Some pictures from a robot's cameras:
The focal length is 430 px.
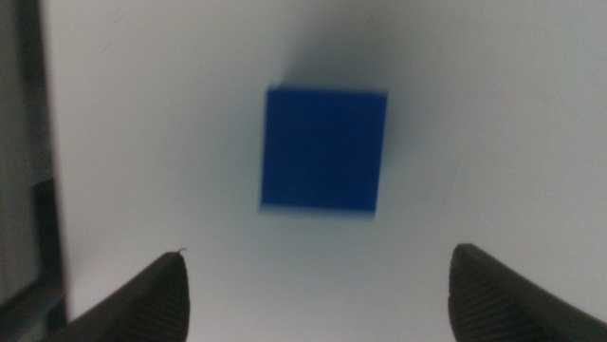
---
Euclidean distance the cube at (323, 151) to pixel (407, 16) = 88 mm
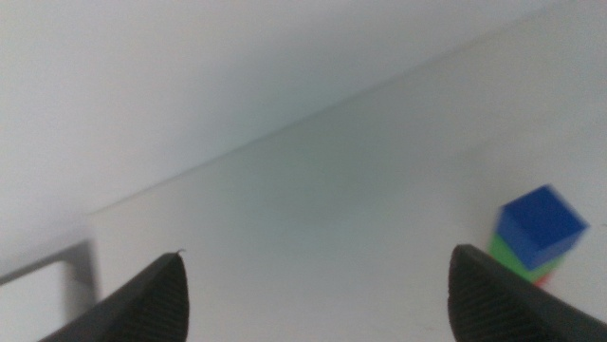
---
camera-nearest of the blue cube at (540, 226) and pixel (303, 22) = The blue cube at (540, 226)
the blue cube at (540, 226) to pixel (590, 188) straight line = 223 mm
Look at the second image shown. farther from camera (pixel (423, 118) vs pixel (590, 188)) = Pixel (423, 118)
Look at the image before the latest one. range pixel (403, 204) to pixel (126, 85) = 155 mm
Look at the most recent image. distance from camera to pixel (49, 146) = 539 mm
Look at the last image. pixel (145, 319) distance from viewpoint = 92 mm
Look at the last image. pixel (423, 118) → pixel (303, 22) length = 226 mm
